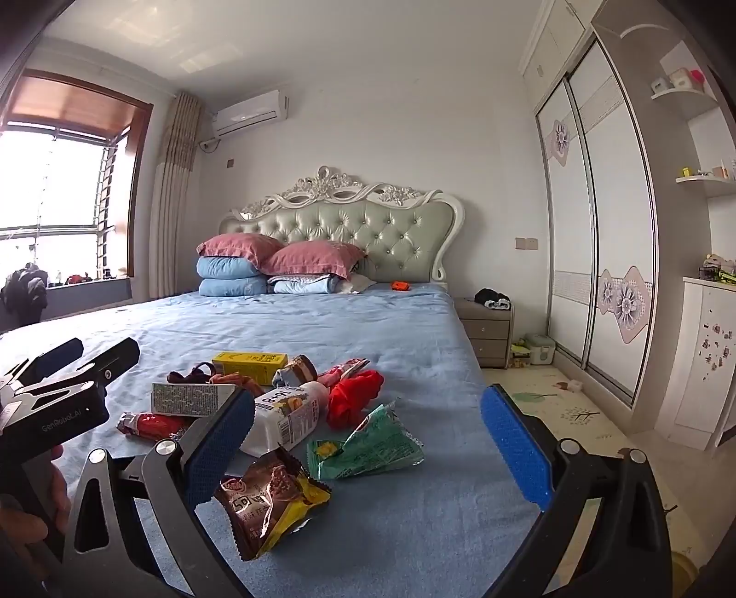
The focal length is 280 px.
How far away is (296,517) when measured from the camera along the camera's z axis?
0.461 ft

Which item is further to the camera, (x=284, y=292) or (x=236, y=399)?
(x=284, y=292)

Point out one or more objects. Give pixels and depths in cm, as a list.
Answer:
- brown wrapper (271, 502): 15.0 cm
- floor mat (566, 413): 108.1 cm
- bottle (288, 413): 24.4 cm
- nightstand (487, 336): 173.4 cm
- red cloth (354, 395): 31.3 cm
- green wrapper (368, 446): 22.3 cm

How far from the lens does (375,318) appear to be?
933 millimetres

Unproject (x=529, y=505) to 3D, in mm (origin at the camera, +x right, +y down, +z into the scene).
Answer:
(134, 162, 162)

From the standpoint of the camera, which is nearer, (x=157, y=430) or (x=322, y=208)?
(x=157, y=430)

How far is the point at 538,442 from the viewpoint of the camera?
69 millimetres

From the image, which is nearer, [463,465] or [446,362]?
[463,465]

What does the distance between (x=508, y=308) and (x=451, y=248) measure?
2.143 ft

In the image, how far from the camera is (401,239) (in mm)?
2002

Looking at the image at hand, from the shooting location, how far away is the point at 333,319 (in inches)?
35.74

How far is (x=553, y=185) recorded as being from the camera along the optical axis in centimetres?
167.7

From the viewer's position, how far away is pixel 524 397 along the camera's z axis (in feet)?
4.31

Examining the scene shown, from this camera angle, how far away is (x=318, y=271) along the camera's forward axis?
5.591 feet

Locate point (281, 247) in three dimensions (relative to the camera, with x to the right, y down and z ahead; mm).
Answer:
(-619, -450, 1969)

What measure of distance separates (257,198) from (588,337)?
2.79 metres

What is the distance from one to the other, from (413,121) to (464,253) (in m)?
1.18

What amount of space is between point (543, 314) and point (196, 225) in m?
3.30
